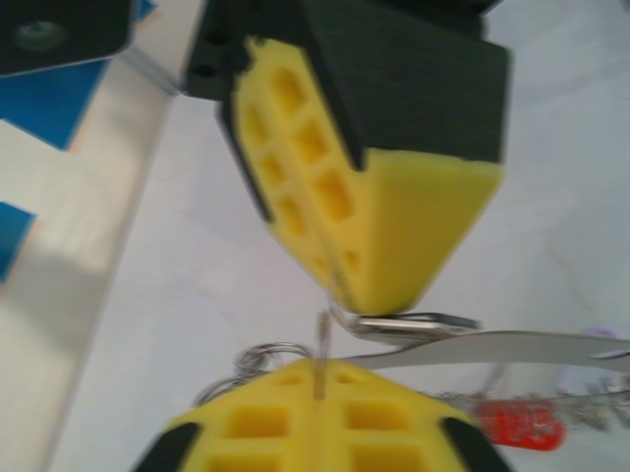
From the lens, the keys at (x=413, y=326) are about 8.8 centimetres away.
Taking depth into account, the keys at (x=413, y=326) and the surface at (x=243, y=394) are 4.0 centimetres apart.
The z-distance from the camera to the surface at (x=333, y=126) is 7.0 centimetres.
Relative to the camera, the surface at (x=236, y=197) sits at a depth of 50.5 centimetres.
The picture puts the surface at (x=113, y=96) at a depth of 75.3 centimetres.
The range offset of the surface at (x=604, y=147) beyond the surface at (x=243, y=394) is 18.3 centimetres.
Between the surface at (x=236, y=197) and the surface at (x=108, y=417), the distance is 31.5 centimetres.
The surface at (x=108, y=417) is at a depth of 47.2 centimetres.
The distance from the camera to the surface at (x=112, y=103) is 74.9 centimetres.
